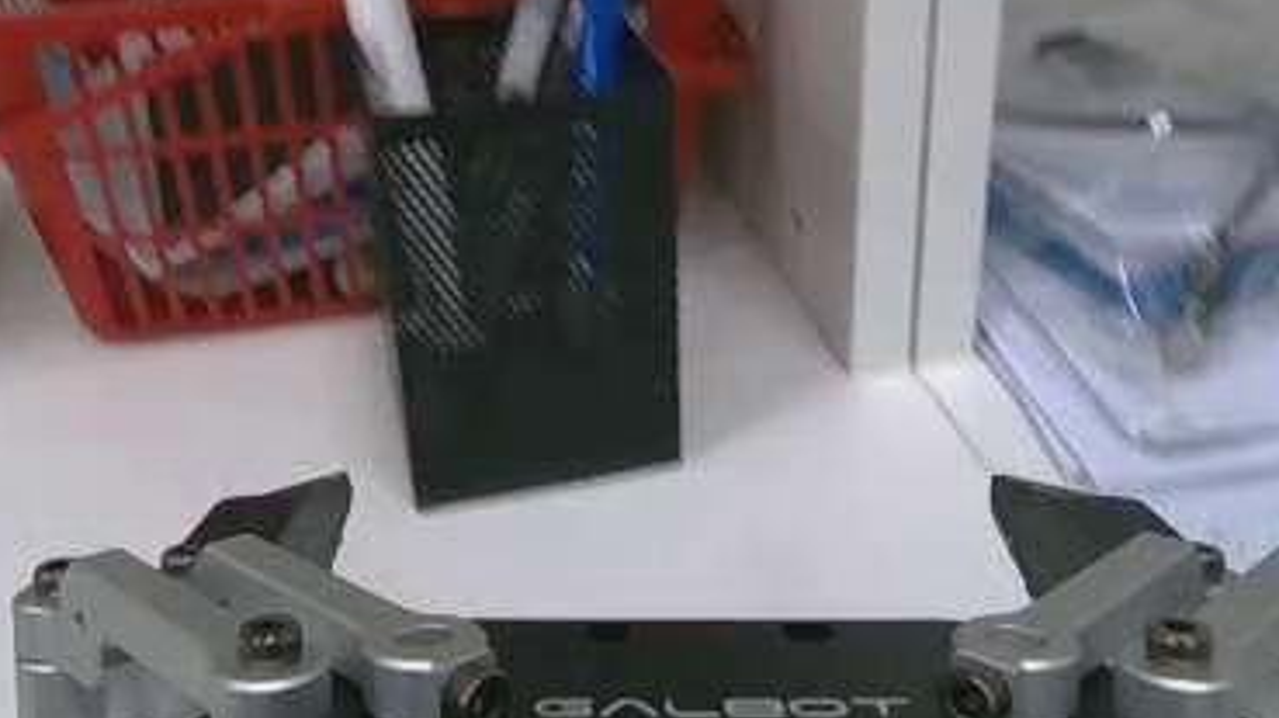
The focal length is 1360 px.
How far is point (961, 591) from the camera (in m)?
0.310
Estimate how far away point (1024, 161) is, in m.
0.417
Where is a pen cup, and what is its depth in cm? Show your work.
Position in the image: (528, 293)
Endpoints: (381, 293), (676, 248)
Size in pixels = √((676 − 381)² + (293 − 248)²) = 298 px
Physical size ≈ 7.2 cm
Distance = focal length × physical size / size in pixels = 1360 × 7.2 / 298 = 32.9 cm
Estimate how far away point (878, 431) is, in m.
0.368
